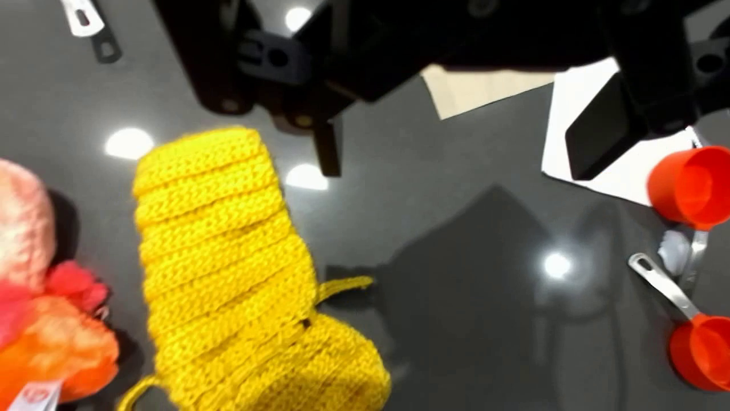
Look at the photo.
Q1. depth from camera for the surface at 280,21
A1. Approximately 29.7 centimeters.

